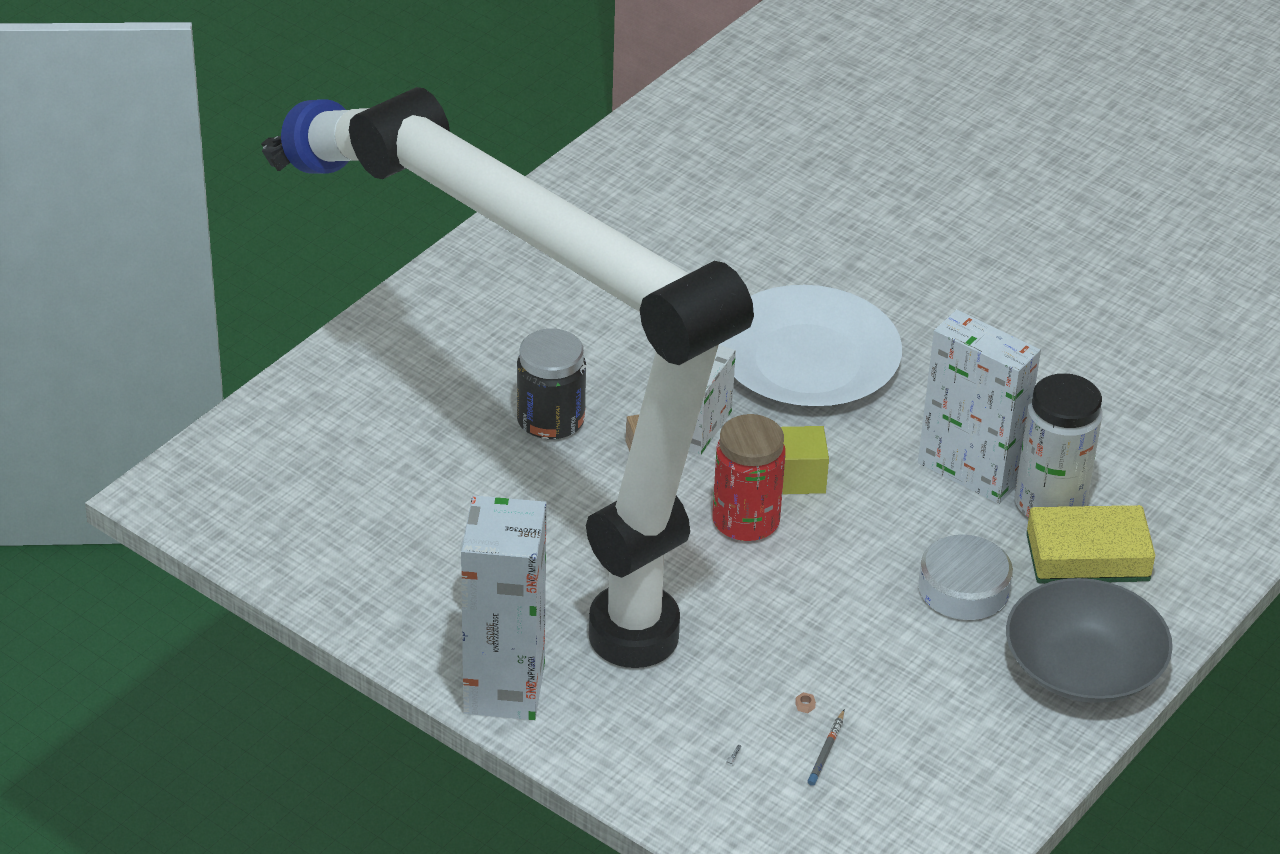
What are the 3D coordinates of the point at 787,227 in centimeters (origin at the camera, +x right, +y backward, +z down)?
(15.6, -324.5, -21.1)

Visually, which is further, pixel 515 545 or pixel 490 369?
pixel 490 369

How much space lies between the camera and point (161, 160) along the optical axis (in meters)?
3.462

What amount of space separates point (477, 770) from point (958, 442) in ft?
3.036

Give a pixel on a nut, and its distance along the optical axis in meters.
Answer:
[805,698], 2.739 meters

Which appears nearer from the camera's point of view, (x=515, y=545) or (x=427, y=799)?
(x=515, y=545)

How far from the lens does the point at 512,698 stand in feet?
8.854

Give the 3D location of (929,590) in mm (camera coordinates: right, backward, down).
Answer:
(266, -2819, 150)

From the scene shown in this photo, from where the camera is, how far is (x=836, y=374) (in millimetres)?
3066

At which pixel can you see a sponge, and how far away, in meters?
(1090, 543), 2.853 meters

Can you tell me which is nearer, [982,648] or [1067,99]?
[982,648]

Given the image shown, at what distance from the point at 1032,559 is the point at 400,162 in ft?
2.297

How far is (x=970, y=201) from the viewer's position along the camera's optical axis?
10.786 feet

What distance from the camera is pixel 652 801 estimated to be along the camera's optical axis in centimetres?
265.0

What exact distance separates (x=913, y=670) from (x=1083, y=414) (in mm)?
288

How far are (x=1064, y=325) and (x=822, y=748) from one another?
650mm

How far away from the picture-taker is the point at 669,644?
2.762 m

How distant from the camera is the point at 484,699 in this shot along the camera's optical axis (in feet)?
8.868

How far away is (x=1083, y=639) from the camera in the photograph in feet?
9.197
